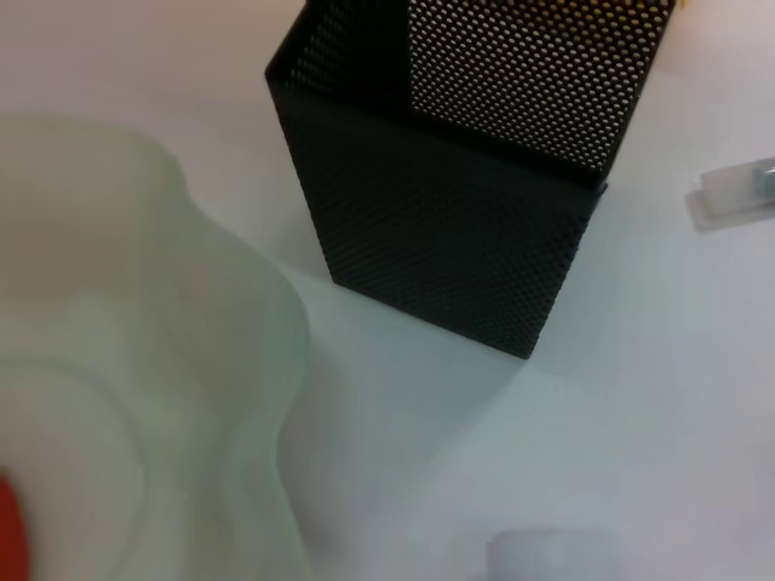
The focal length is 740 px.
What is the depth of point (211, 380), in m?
0.233
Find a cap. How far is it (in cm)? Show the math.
Position in the image: (551, 558)
Edge pixels: (487, 554), (621, 554)
Apparent size = 621 - 487 = 134 px
Real size ≈ 3.9 cm
Depth = focal length * real size / apparent size = 740 * 3.9 / 134 = 21.5 cm
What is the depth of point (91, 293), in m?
0.252
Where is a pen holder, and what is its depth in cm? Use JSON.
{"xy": [460, 182], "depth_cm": 15.8}
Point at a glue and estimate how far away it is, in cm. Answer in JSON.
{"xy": [739, 195], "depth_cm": 25.6}
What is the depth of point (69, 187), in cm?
23.1
